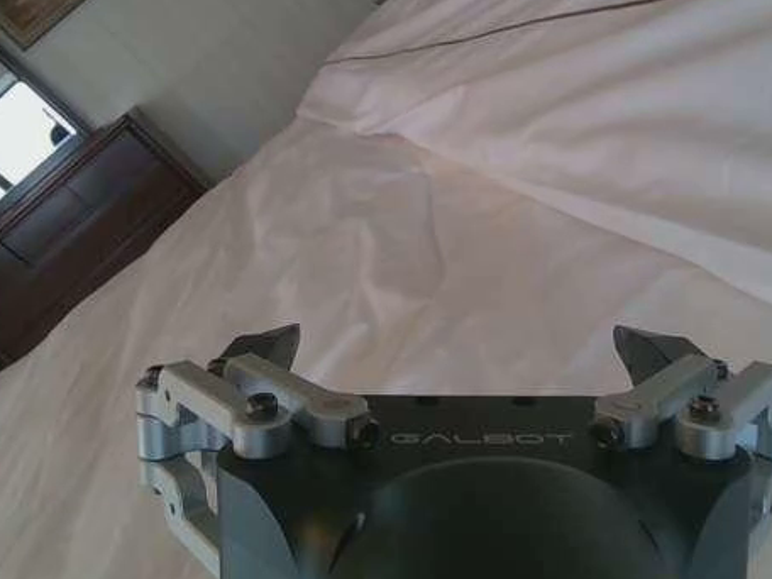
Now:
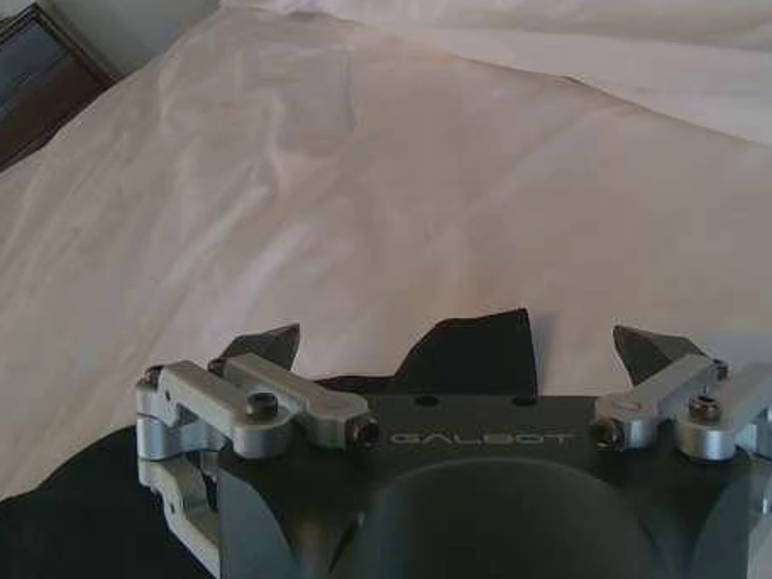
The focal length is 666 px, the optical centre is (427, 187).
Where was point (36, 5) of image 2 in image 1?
[127, 115]
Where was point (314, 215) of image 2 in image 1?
[417, 366]
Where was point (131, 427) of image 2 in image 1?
hidden
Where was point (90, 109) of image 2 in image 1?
[185, 221]
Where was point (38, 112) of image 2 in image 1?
[130, 212]
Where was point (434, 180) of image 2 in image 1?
[526, 336]
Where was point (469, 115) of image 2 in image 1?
[553, 267]
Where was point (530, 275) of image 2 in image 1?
hidden
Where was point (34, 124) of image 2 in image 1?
[127, 224]
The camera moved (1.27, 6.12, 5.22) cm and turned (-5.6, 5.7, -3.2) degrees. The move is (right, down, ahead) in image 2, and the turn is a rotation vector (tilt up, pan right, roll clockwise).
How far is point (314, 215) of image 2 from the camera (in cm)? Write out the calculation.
Match in image 1: (417, 366)
Lens distortion: small
With the camera's turn undone = (417, 366) rotated by (5.6, -5.7, 3.2) degrees = (343, 296)
Parallax in y = 296 - 215 = 81 px
Pixels from centre = 296 - 187 = 109 px
Depth = (focal length * move down - pixels from centre * move ahead) / parallax = (666 * 6.12 - 109 * 5.22) / 81 = (4075.92 - 568.98) / 81 = 3506.94 / 81 = 43.3 cm
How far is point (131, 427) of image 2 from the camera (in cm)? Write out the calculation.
Match in image 1: hidden, so can't triangulate
Depth by eye ≈ 39.5 cm
